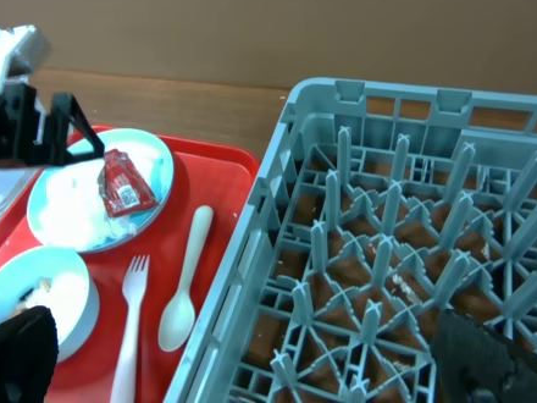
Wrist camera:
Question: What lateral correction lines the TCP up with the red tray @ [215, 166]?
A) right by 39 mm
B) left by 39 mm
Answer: B)

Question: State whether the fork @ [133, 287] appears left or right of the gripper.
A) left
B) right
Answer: A)

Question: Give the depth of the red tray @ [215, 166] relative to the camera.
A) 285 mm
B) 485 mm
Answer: B)

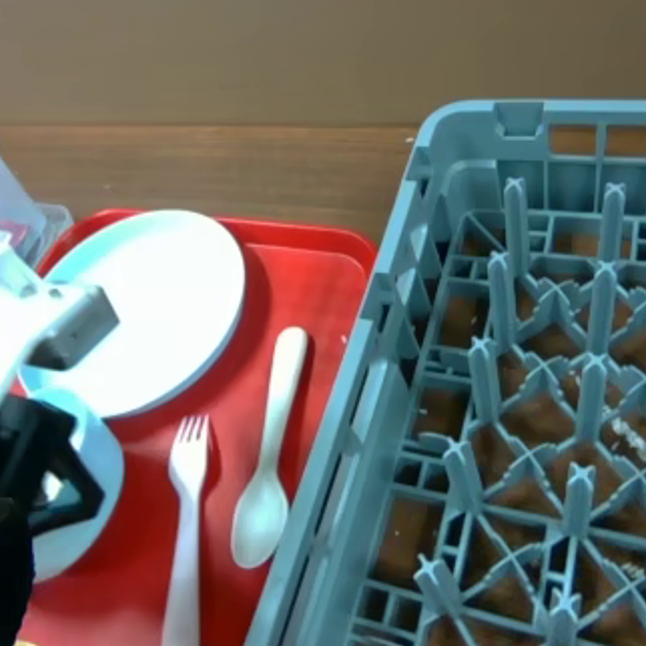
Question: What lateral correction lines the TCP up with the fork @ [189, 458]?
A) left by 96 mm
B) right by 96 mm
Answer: A)

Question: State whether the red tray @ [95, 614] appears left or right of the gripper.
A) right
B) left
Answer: B)

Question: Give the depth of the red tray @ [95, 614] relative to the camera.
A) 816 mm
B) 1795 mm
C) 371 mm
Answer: C)

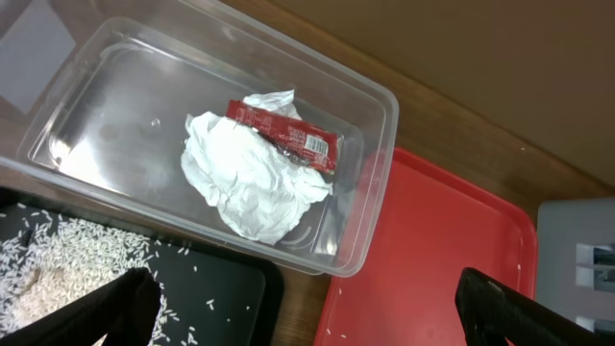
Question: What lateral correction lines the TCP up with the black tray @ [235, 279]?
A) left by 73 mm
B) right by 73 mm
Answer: A)

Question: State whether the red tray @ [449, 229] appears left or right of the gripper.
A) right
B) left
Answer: A)

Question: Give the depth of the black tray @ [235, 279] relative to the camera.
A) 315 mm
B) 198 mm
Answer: A)

